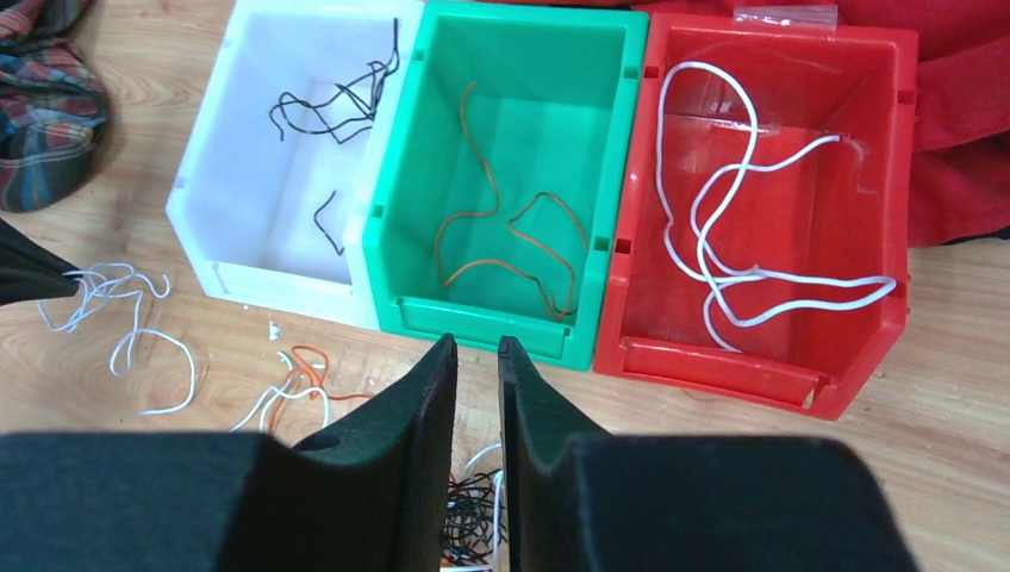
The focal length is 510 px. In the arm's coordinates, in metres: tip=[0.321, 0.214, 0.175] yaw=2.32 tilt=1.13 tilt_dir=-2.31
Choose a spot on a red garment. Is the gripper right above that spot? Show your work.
Red garment: at (959, 193)
Where the gripper would land: (538, 383)
Offset right in the picture ≈ 0.221 m
Offset up in the picture ≈ 0.091 m
Picture right, in the arm's axes = (cos(yaw), sin(yaw)) = (cos(2.32), sin(2.32)) = (-0.681, 0.732)
Picture up, in the arm's axes = (-sin(yaw), cos(yaw)) = (-0.732, -0.681)
Move = offset right × picture right + offset up × picture up = 0.221 × (-0.681, 0.732) + 0.091 × (-0.732, -0.681) = (-0.217, 0.100) m
Target = tip + move = (0.321, 0.214) + (-0.217, 0.100) = (0.104, 0.314) m
Distance to move = √((-0.217)² + 0.100²) = 0.239 m
Lined up (within 0.02 m)? 0.239 ≥ 0.02, so no
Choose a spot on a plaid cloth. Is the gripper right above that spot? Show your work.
Plaid cloth: at (54, 98)
Where the gripper would land: (538, 383)
Offset right in the picture ≈ -0.362 m
Offset up in the picture ≈ 0.214 m
Picture right, in the arm's axes = (cos(yaw), sin(yaw)) = (cos(2.32), sin(2.32)) = (-0.681, 0.732)
Picture up, in the arm's axes = (-sin(yaw), cos(yaw)) = (-0.732, -0.681)
Move = offset right × picture right + offset up × picture up = -0.362 × (-0.681, 0.732) + 0.214 × (-0.732, -0.681) = (0.090, -0.411) m
Target = tip + move = (0.321, 0.214) + (0.090, -0.411) = (0.411, -0.197) m
Distance to move = √(0.090² + (-0.411)²) = 0.421 m
Lined up (within 0.02 m)? 0.421 ≥ 0.02, so no
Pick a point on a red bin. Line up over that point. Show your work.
Red bin: at (815, 219)
Where the gripper would land: (538, 383)
Offset right in the picture ≈ 0.160 m
Offset up in the picture ≈ 0.088 m
Picture right, in the arm's axes = (cos(yaw), sin(yaw)) = (cos(2.32), sin(2.32)) = (-0.681, 0.732)
Picture up, in the arm's axes = (-sin(yaw), cos(yaw)) = (-0.732, -0.681)
Move = offset right × picture right + offset up × picture up = 0.160 × (-0.681, 0.732) + 0.088 × (-0.732, -0.681) = (-0.173, 0.057) m
Target = tip + move = (0.321, 0.214) + (-0.173, 0.057) = (0.148, 0.271) m
Distance to move = √((-0.173)² + 0.057²) = 0.182 m
Lined up to begin with (within 0.02 m)? 0.182 ≥ 0.02, so no
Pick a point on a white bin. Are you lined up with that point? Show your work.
White bin: at (257, 181)
Where the gripper would land: (538, 383)
Offset right in the picture ≈ -0.178 m
Offset up in the picture ≈ 0.129 m
Picture right, in the arm's axes = (cos(yaw), sin(yaw)) = (cos(2.32), sin(2.32)) = (-0.681, 0.732)
Picture up, in the arm's axes = (-sin(yaw), cos(yaw)) = (-0.732, -0.681)
Move = offset right × picture right + offset up × picture up = -0.178 × (-0.681, 0.732) + 0.129 × (-0.732, -0.681) = (0.027, -0.218) m
Target = tip + move = (0.321, 0.214) + (0.027, -0.218) = (0.348, -0.004) m
Distance to move = √(0.027² + (-0.218)²) = 0.220 m
Lined up (within 0.02 m)? 0.220 ≥ 0.02, so no
